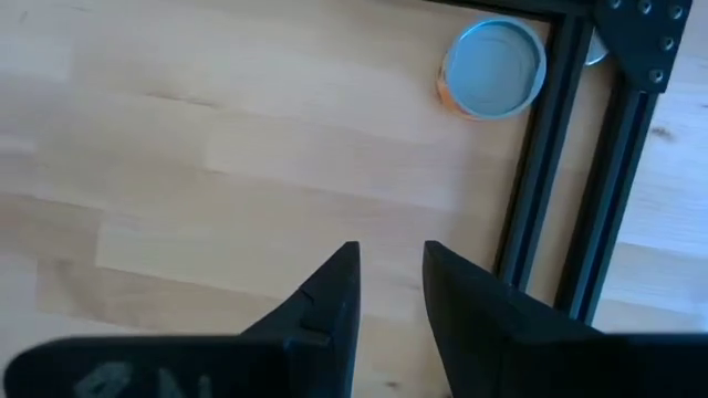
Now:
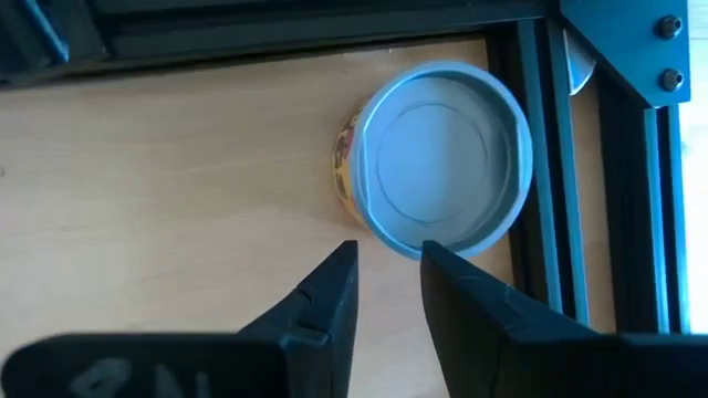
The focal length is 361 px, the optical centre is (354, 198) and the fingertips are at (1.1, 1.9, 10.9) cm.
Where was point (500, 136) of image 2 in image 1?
[530, 69]
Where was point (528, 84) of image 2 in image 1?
[560, 51]
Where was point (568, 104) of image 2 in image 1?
[581, 70]
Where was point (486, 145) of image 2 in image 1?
[522, 69]
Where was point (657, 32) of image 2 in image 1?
[655, 43]
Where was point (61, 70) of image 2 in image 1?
out of view
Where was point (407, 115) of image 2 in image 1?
[483, 42]
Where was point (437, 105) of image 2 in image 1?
[501, 42]
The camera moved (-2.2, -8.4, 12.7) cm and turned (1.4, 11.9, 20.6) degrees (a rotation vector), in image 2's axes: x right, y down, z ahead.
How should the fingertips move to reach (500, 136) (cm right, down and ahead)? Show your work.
Same point in image 1: (530, 69)
Lens distortion: small
With the camera's turn undone = (530, 69) rotated by (-1.4, -11.9, -20.6) degrees = (395, 49)
Parallax in x = 395 - 500 = -105 px
Pixels from centre = 395 - 354 = 41 px
Depth = (focal length × move right - pixels from centre × move ahead) / parallax = (361 × (-2.2) - 41 × 12.7) / (-105) = (-794.2 - 520.7) / (-105) = -1314.9 / (-105) = 12.5 cm
Right of the camera = (x - centre x) × depth / focal length = (500 - 354) × 12.5 / 361 = 5.1 cm
Down from the camera = (y - centre y) × depth / focal length = (136 - 198) × 12.5 / 361 = -2.1 cm
Offset = (right, down, depth) - fingertips = (5.1, -2.1, 12.5) - (1.1, 1.9, 10.9) = (4.0, -4.0, 1.6) cm
Would the fingertips close on that exact spot? no
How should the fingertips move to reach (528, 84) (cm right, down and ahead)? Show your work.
Same point in image 1: (560, 51)
Lens distortion: small
With the camera's turn undone = (560, 51) rotated by (-1.4, -11.9, -20.6) degrees = (414, 26)
Parallax in x = 414 - 528 = -114 px
Pixels from centre = 414 - 354 = 60 px
Depth = (focal length × move right - pixels from centre × move ahead) / parallax = (361 × (-2.2) - 60 × 12.7) / (-114) = (-794.2 - 762) / (-114) = -1556.2 / (-114) = 13.7 cm
Right of the camera = (x - centre x) × depth / focal length = (528 - 354) × 13.7 / 361 = 6.6 cm
Down from the camera = (y - centre y) × depth / focal length = (84 - 198) × 13.7 / 361 = -4.3 cm
Offset = (right, down, depth) - fingertips = (6.6, -4.3, 13.7) - (1.1, 1.9, 10.9) = (5.5, -6.2, 2.8) cm
Would the fingertips close on that exact spot? no
